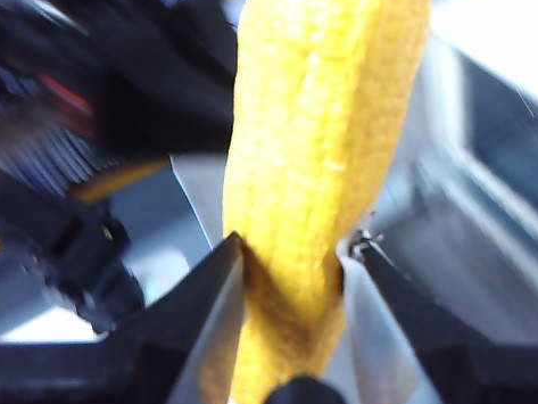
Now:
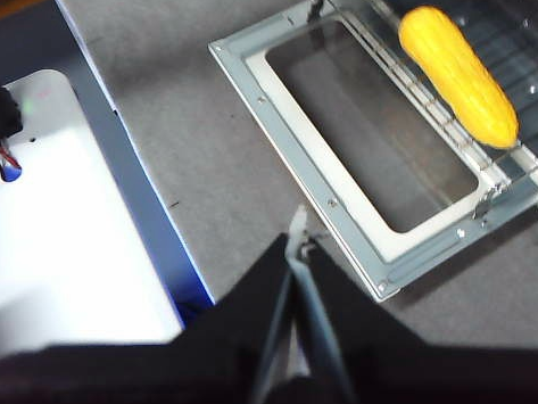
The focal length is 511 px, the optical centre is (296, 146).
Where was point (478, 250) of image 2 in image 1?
out of view
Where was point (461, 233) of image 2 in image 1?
out of view
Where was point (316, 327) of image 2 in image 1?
on the gripper
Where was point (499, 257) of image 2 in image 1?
out of view
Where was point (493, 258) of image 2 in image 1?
out of view
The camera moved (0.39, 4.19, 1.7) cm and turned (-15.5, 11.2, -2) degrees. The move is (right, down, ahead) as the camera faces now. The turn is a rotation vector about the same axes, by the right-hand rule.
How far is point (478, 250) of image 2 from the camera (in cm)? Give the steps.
Match in image 1: out of view, so can't triangulate
Depth ≈ 43.7 cm
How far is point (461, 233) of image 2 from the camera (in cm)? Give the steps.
Match in image 1: out of view, so can't triangulate
Depth ≈ 40.5 cm
